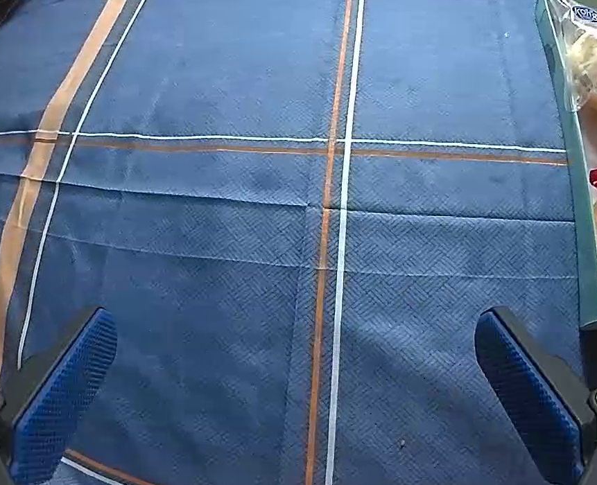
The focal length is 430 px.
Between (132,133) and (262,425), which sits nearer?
(262,425)

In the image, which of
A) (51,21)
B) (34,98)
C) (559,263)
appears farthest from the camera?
(51,21)

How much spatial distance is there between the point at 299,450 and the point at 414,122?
19.1cm

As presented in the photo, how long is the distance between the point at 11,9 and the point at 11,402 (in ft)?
1.788

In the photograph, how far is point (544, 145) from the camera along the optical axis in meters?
0.220

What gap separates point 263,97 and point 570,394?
24.3cm

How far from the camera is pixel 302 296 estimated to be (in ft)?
0.714

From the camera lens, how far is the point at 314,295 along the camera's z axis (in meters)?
0.216

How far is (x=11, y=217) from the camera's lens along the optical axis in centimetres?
26.9

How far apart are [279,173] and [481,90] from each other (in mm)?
138

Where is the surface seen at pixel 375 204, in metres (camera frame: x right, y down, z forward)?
(0.042, -0.020, 0.227)

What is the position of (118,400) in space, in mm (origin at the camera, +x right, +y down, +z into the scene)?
(-100, 92, 214)

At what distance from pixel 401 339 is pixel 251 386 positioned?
0.078 metres

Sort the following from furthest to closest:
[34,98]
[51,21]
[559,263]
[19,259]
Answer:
1. [51,21]
2. [34,98]
3. [19,259]
4. [559,263]

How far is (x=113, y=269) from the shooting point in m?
0.241

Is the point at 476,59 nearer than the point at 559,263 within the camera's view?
No

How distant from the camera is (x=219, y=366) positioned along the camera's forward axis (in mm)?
212

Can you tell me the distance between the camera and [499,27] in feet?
0.824

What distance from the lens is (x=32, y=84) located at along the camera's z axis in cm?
31.7

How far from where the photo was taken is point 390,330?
20.4 cm

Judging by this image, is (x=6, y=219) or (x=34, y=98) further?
(x=34, y=98)

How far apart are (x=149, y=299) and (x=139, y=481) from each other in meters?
0.106

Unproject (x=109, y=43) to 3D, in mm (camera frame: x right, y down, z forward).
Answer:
(-165, -168, 313)
